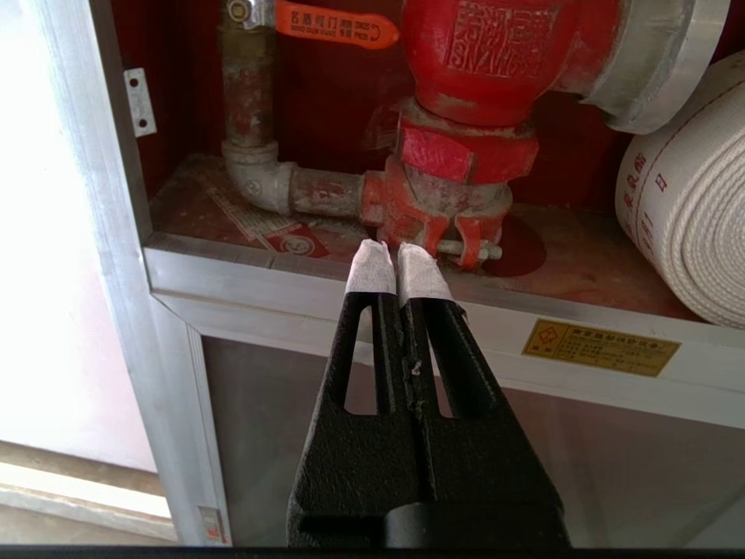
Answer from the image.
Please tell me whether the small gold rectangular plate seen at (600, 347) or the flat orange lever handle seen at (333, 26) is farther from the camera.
the small gold rectangular plate
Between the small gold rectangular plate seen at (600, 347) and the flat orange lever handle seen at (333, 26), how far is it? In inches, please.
10.3 inches
